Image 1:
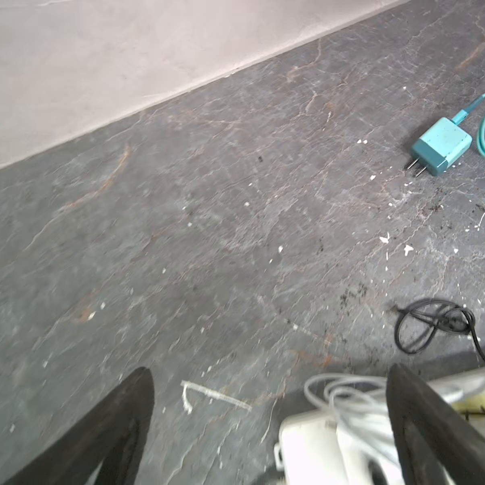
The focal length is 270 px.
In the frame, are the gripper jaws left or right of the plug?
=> left
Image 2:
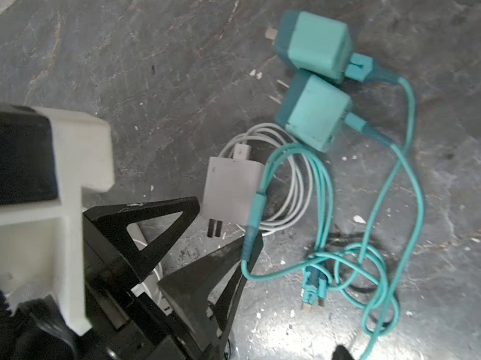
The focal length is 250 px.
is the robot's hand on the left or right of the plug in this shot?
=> left
